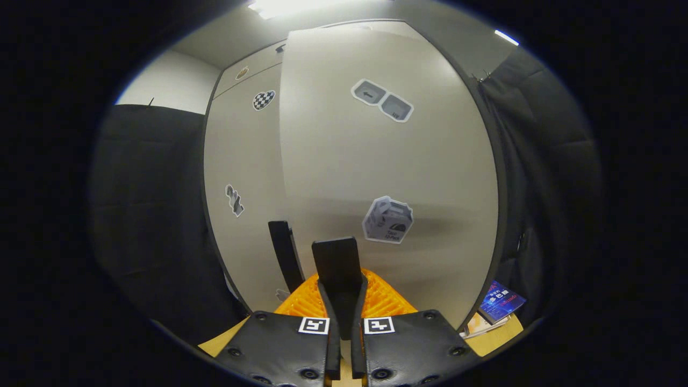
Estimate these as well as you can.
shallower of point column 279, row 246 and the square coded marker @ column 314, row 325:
The square coded marker @ column 314, row 325
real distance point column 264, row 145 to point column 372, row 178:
18.7 cm
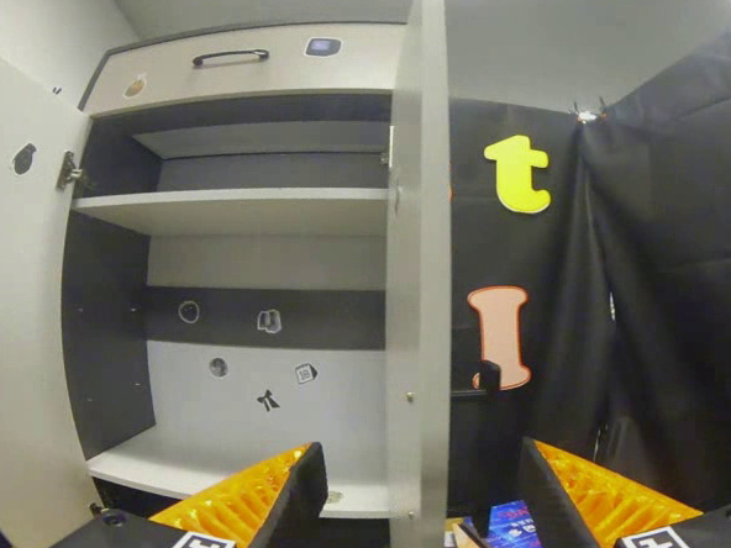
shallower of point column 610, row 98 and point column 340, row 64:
Point column 340, row 64
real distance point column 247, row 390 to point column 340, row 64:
60.2 cm
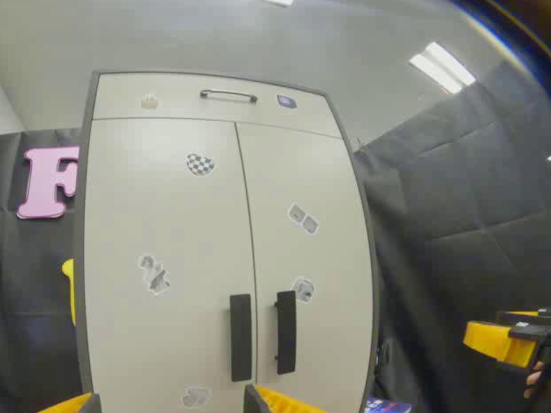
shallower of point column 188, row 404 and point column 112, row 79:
Point column 188, row 404
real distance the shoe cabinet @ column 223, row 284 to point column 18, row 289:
73.0 cm
